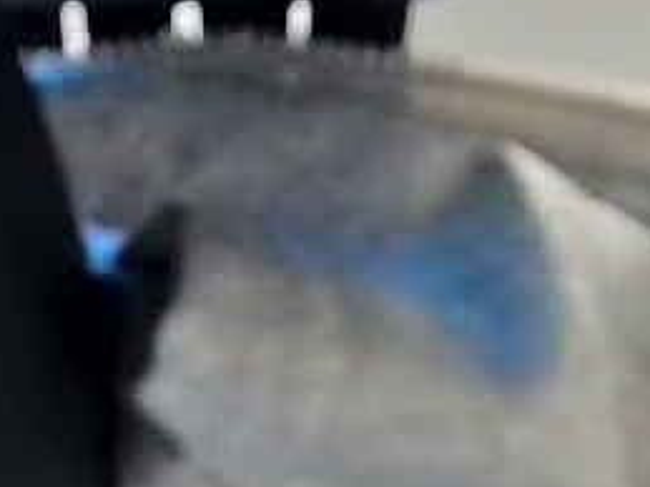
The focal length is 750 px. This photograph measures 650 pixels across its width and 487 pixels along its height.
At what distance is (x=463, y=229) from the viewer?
103 millimetres

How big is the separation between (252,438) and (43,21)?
5.8 cm

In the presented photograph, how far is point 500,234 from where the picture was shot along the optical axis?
0.334ft

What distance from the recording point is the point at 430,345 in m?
0.096

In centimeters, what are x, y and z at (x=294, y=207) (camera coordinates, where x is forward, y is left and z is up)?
(10.2, 0.4, 0.5)

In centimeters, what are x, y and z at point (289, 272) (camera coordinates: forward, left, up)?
(9.7, 0.5, -0.4)

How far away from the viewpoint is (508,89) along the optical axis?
102 millimetres

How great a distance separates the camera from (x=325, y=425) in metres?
0.093

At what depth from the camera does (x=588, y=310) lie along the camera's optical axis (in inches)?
3.93

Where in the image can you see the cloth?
(475,407)

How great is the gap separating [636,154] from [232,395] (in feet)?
0.226

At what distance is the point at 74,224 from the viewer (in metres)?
0.090

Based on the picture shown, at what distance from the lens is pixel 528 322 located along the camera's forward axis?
98 mm

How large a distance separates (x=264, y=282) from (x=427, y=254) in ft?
0.071

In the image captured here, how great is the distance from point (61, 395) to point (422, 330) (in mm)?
46
